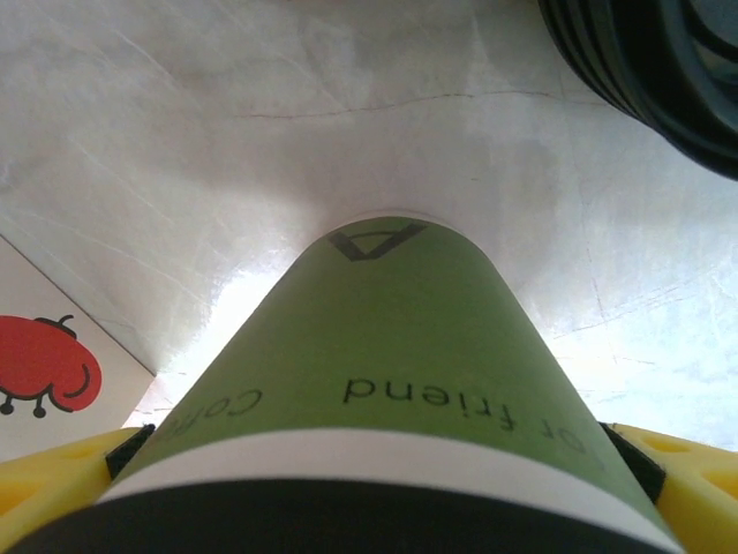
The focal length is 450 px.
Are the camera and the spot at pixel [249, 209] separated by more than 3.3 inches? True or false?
True
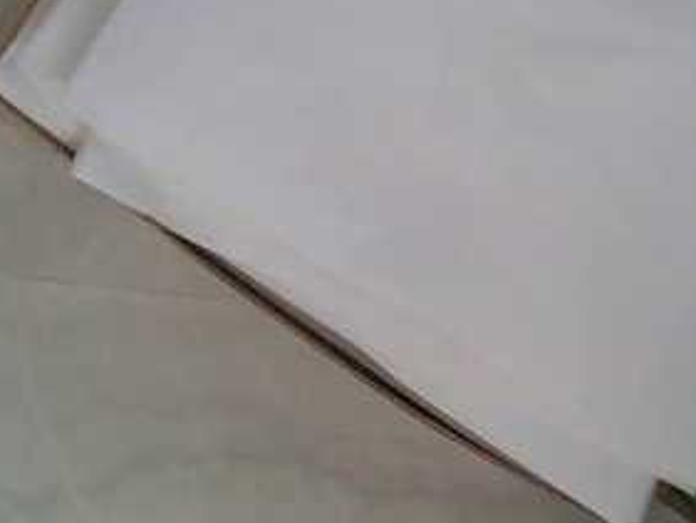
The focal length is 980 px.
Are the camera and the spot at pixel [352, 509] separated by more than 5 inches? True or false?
True
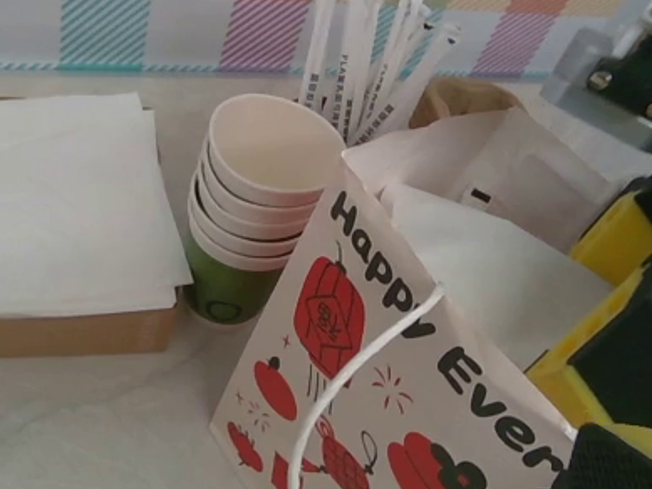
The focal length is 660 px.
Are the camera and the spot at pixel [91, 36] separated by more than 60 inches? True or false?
False
